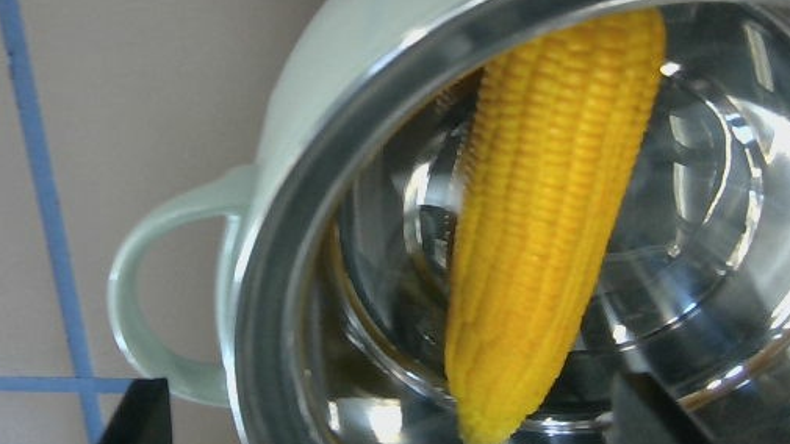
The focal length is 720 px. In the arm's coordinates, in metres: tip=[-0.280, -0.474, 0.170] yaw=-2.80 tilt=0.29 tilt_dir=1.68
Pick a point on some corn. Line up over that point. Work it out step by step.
Corn: at (567, 99)
Spot straight below the gripper: (384, 178)
Gap right in the image ≈ 0.050 m
Gap up in the image ≈ 0.046 m
Image right, in the arm's axes = (cos(yaw), sin(yaw)) = (cos(-2.80), sin(-2.80)) = (-0.942, -0.335)
Image up, in the arm's axes = (-sin(yaw), cos(yaw)) = (0.335, -0.942)
Move = gap right · image right + gap up · image up = 0.050 · (-0.942, -0.335) + 0.046 · (0.335, -0.942) = (-0.032, -0.060) m
Goal = tip + move = (-0.280, -0.474) + (-0.032, -0.060) = (-0.312, -0.534) m
Length of the move = √((-0.032)² + (-0.060)²) = 0.068 m
Lined up already (within 0.02 m)? 0.068 ≥ 0.02, so no
